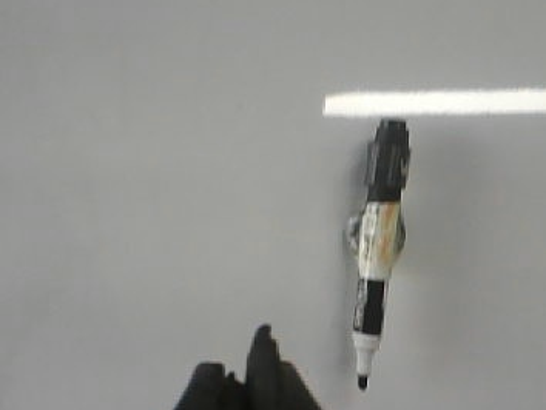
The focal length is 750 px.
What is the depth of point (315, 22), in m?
0.380
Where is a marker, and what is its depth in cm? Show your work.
Location: (389, 154)
Edges: (361, 389), (395, 121)
Span in pixels = sqrt((395 - 361)^2 + (389 - 121)^2) = 270 px
True span ≈ 13.3 cm
Depth = focal length * true span / span in pixels = 750 * 13.3 / 270 = 36.9 cm
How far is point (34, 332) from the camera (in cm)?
40.6
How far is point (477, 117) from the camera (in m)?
0.384
